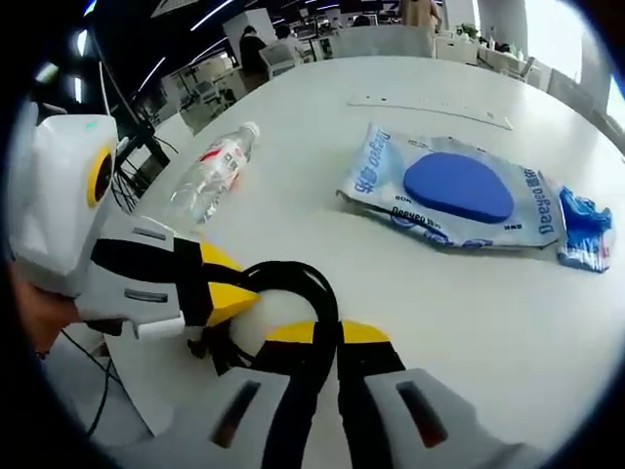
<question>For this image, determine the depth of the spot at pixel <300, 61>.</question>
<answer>That's 2060 mm.</answer>
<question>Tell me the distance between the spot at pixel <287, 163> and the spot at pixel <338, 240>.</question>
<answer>Around 134 mm, point to point.</answer>
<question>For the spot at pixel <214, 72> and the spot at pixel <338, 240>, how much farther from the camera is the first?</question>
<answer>2985 mm.</answer>
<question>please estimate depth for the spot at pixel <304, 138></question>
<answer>Depth: 277 mm.</answer>
